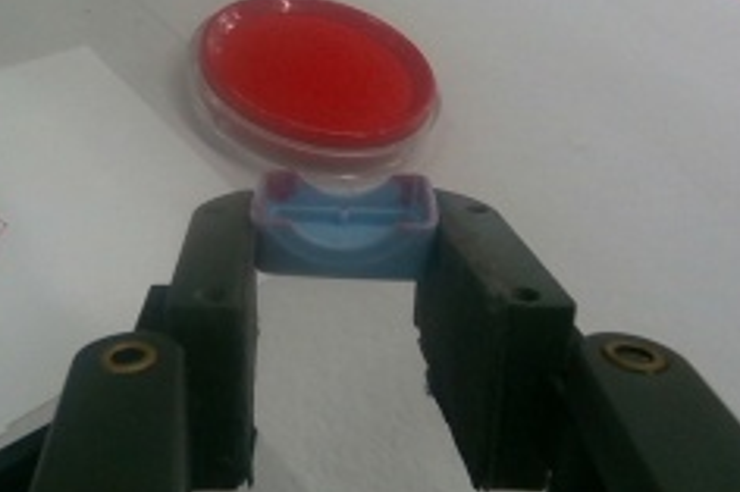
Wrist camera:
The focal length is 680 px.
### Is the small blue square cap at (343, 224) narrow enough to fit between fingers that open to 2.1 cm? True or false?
true

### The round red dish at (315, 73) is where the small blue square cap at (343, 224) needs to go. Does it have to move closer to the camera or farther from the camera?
farther

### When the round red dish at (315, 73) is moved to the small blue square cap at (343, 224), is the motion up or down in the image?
down

